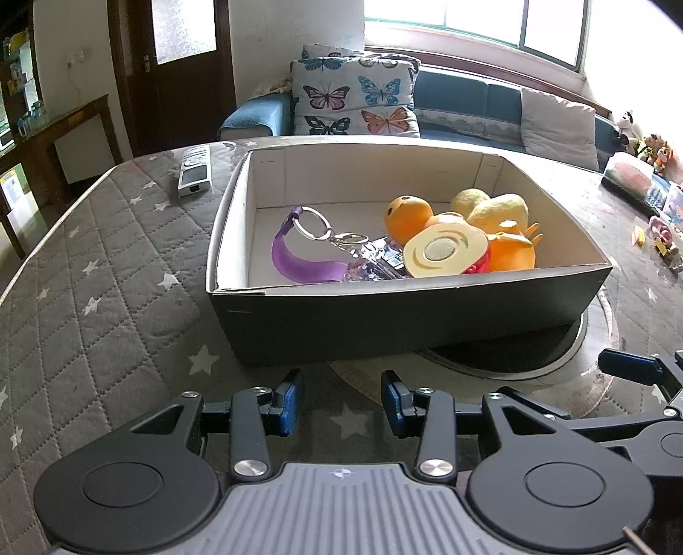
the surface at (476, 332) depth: 19.9 cm
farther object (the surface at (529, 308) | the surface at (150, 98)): the surface at (150, 98)
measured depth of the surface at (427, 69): 137.8 cm
